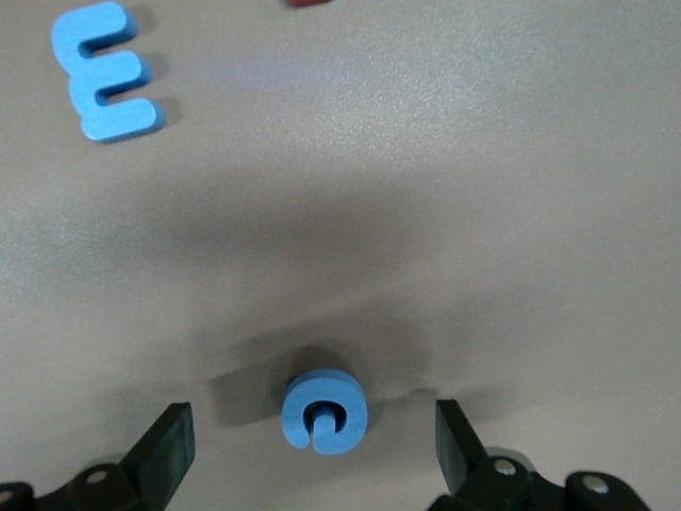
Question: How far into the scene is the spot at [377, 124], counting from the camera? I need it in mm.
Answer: 134 mm

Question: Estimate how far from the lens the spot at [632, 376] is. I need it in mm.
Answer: 153 mm

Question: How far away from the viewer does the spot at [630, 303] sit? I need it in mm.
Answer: 147 mm

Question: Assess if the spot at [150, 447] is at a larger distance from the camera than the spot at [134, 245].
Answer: no

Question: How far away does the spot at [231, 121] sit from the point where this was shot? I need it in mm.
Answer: 134 mm

